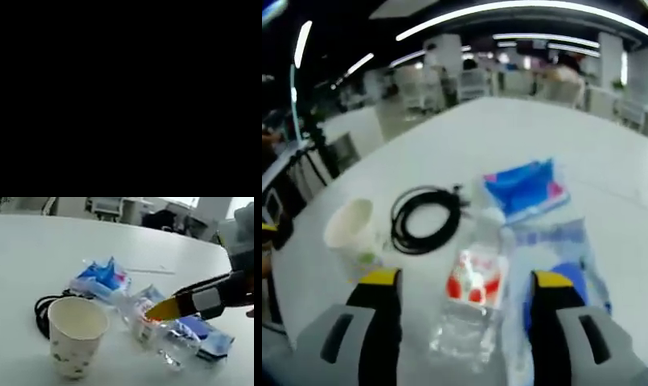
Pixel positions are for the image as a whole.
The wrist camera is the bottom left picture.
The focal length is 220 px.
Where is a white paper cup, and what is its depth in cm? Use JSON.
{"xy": [78, 338], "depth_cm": 21.2}
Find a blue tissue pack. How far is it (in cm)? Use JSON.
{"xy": [101, 278], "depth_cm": 44.2}
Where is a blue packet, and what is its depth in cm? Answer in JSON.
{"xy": [207, 340], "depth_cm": 37.7}
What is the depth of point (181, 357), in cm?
33.4
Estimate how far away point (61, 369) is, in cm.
24.9
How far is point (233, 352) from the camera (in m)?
0.371
